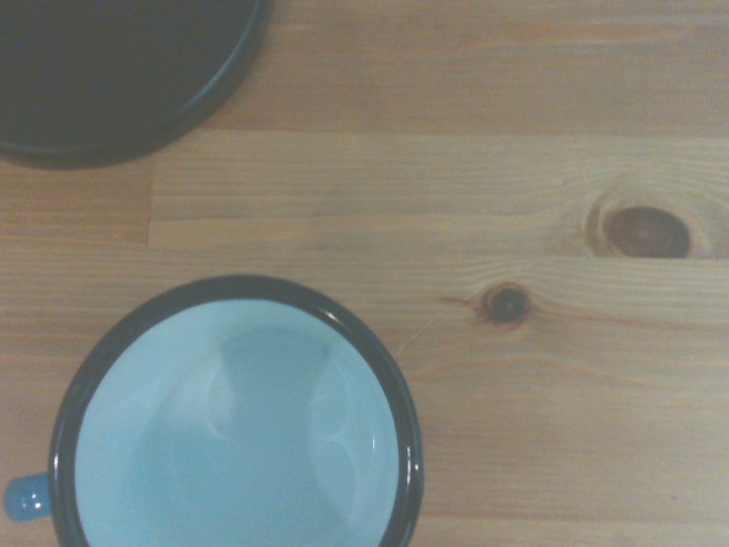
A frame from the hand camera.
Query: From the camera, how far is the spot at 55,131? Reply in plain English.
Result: The camera sees the spot at 55,131 at a depth of 25.2 cm.
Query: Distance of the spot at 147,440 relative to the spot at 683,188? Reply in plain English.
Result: The estimated distance from the spot at 147,440 to the spot at 683,188 is 21.2 cm.
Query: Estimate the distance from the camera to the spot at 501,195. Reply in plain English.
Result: The distance from the camera to the spot at 501,195 is 26.1 cm.
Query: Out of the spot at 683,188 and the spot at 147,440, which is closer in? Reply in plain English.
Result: Depth-wise, of the spot at 683,188 and the spot at 147,440, the nearer is the spot at 147,440.
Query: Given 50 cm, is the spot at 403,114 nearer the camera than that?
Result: Yes.
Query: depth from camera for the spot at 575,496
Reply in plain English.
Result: The spot at 575,496 sits 24.0 cm from the camera.
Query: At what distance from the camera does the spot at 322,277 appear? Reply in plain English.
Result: In this image, the depth of the spot at 322,277 is roughly 25.4 cm.
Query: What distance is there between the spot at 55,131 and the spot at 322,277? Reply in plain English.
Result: The straight-line distance between the spot at 55,131 and the spot at 322,277 is 11.0 cm.
